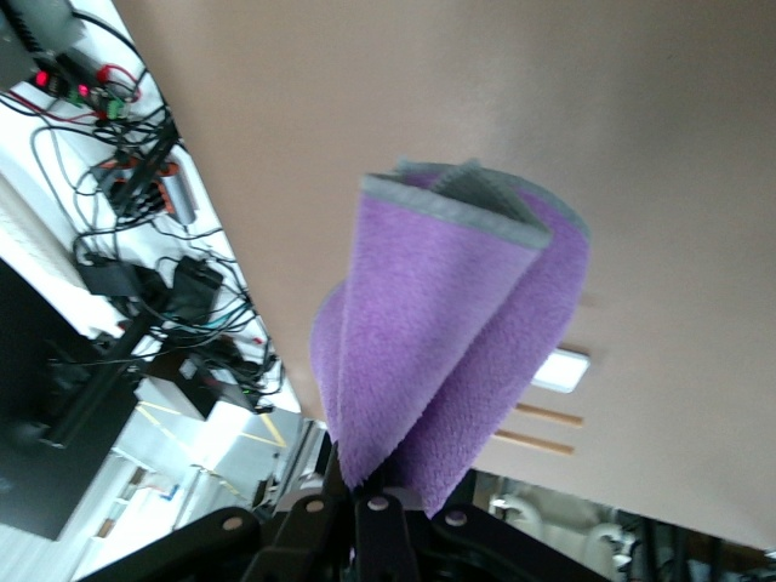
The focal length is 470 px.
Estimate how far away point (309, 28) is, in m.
0.420
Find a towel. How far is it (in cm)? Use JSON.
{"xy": [449, 352], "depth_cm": 12.9}
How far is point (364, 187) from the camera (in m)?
0.122
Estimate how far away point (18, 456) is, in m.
0.775
